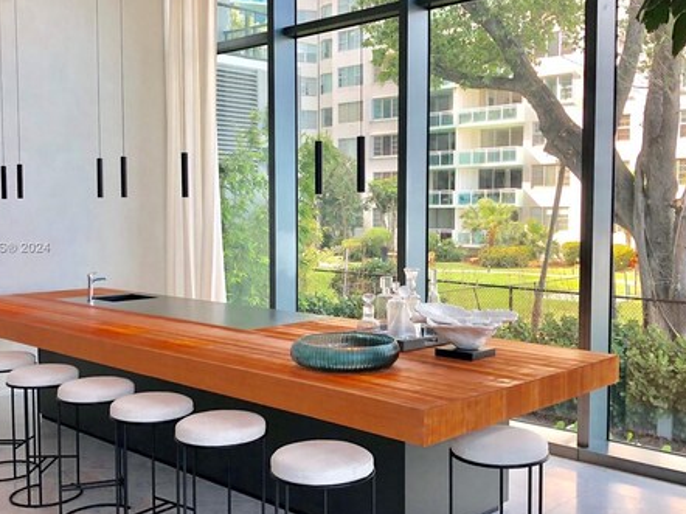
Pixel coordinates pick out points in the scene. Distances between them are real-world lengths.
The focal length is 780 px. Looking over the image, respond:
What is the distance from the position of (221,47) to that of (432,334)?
4.25m

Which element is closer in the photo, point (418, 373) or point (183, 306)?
point (418, 373)

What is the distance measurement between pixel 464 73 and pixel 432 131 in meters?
0.45

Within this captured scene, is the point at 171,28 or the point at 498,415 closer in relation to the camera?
the point at 498,415

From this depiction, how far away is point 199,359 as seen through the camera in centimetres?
324

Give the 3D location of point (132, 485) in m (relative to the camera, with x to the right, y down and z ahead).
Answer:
(-1.09, 1.18, 4.08)

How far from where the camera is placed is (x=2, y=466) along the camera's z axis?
14.4 feet

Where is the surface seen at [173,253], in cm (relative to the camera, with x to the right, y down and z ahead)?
(-151, -3, 697)

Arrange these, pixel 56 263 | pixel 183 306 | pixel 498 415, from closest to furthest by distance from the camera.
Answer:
pixel 498 415
pixel 183 306
pixel 56 263

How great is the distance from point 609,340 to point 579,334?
19cm

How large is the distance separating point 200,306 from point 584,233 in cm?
232

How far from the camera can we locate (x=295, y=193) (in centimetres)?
650

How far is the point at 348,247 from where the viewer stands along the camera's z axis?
243 inches

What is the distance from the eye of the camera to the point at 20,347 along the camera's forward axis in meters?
6.29

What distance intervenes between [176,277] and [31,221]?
53.4 inches

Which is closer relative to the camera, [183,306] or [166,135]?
[183,306]

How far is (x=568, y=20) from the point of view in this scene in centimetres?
492

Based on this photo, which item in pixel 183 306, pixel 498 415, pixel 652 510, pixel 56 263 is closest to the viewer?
pixel 498 415

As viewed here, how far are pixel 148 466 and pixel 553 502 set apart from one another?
218cm

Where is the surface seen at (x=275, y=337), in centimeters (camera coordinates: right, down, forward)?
(-32, 38, 372)

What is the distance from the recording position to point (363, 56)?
233 inches

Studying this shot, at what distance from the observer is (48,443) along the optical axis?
4805mm

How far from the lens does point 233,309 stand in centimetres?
475
